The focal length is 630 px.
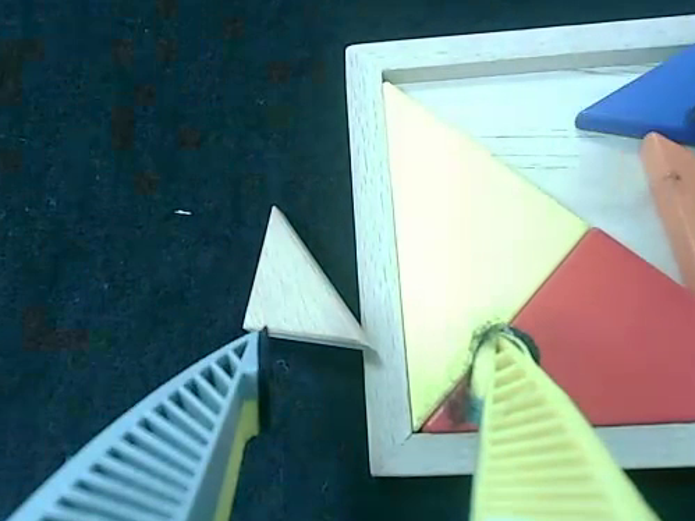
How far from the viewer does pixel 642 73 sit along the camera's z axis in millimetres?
184

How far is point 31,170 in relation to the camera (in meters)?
0.18

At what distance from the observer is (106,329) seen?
164 millimetres

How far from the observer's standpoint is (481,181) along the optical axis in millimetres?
171

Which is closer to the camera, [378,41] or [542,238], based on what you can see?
[542,238]

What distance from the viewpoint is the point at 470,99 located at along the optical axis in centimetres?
18.3

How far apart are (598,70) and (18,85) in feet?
0.57

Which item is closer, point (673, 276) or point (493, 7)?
point (673, 276)

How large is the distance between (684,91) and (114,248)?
16.0cm

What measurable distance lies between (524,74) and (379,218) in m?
0.06

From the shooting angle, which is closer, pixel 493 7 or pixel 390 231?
pixel 390 231

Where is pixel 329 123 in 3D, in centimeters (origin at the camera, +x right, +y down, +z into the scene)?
(-0.5, -4.0, 18.3)

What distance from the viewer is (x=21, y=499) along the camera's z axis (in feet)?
0.50

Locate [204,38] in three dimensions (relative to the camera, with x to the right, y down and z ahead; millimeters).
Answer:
(-45, -69, 195)

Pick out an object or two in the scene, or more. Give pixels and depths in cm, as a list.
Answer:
- bare wooden triangle (291, 298): 15.8 cm

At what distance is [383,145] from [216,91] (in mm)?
55

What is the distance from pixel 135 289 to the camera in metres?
0.17

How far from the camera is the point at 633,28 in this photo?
18.7 cm
